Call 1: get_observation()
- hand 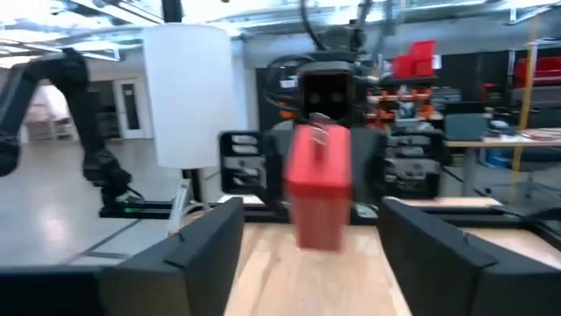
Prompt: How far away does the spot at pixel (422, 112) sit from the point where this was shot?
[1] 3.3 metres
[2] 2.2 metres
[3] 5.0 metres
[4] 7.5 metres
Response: 2

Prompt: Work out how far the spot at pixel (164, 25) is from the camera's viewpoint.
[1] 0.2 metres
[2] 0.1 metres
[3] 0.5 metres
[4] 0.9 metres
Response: 3

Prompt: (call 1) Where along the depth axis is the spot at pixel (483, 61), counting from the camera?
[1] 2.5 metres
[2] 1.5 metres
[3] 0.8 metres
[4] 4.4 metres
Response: 4

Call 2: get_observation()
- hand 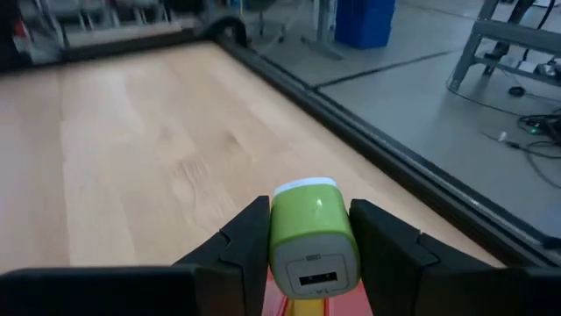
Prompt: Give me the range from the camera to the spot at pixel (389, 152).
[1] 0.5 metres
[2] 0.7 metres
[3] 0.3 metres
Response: 3

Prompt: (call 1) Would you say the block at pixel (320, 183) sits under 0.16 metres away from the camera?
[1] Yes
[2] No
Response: 1

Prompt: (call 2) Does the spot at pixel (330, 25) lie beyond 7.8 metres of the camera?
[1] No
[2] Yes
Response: 1

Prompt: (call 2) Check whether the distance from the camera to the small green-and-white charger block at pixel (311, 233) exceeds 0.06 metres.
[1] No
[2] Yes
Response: 2

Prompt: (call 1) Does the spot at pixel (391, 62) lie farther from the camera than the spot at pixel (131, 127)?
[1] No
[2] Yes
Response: 1

